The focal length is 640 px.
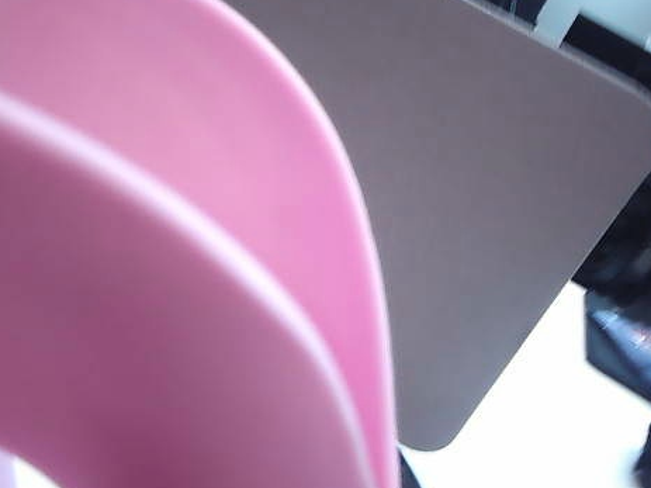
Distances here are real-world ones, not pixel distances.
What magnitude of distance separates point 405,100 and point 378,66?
1.14 inches

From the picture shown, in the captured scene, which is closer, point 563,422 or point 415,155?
point 415,155

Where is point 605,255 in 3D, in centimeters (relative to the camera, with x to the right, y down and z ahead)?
(112.7, 4.5, 253.5)

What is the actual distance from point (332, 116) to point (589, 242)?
200mm

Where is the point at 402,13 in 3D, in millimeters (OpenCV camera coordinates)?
(51, -151, 414)

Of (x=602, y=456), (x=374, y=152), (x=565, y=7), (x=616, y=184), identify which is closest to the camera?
(x=616, y=184)

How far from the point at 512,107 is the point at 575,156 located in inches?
2.08

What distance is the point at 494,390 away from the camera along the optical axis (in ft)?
2.38

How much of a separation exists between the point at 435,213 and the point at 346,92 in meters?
0.11

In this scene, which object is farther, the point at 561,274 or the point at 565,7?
the point at 565,7

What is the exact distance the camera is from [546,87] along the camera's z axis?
0.40m

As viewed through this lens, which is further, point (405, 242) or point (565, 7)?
point (565, 7)

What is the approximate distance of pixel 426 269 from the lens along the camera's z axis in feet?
1.55

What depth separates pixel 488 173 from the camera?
434 millimetres

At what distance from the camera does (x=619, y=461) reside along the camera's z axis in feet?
2.34

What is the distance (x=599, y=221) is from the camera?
42.5 centimetres

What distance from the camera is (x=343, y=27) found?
1.405 ft

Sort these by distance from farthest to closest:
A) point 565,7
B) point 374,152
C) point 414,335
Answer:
1. point 565,7
2. point 414,335
3. point 374,152

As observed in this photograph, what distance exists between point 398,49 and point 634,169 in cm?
17.3

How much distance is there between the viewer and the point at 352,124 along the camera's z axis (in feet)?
1.47

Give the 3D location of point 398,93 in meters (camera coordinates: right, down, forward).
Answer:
(0.050, -0.103, 0.432)

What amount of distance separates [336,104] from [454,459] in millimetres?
344

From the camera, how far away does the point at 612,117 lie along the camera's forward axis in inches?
15.71
